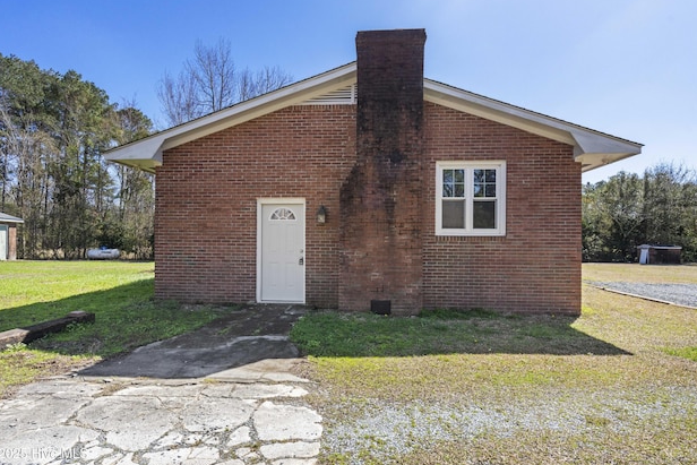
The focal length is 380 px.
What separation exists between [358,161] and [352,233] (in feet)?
4.61

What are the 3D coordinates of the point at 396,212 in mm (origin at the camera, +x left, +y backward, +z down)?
(-909, -7251, -387)

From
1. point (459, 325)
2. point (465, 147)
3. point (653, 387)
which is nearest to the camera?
point (653, 387)

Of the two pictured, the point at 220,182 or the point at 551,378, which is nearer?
the point at 551,378

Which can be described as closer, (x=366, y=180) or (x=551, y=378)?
(x=551, y=378)

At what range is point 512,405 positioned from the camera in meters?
3.44

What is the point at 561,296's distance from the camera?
750 cm

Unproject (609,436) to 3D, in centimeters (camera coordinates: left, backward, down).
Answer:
(-198, -291, 155)

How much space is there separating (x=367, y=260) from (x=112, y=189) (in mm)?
29080

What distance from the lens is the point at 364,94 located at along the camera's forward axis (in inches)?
296

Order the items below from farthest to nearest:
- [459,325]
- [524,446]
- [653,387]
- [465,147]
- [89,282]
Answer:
[89,282], [465,147], [459,325], [653,387], [524,446]

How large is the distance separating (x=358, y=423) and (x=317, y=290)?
198 inches

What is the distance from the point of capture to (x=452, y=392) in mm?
3713

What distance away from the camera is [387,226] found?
727 centimetres

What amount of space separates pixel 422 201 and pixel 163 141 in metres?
5.48

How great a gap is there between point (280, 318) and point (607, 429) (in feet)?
16.8

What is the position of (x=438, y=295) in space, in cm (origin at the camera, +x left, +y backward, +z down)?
(-181, -772, 128)

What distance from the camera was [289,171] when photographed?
808 cm

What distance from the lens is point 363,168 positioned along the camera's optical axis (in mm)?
7363

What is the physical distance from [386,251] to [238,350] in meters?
3.31

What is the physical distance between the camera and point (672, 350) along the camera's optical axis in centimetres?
524

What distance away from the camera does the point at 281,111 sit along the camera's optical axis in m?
8.17

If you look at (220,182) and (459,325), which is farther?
(220,182)
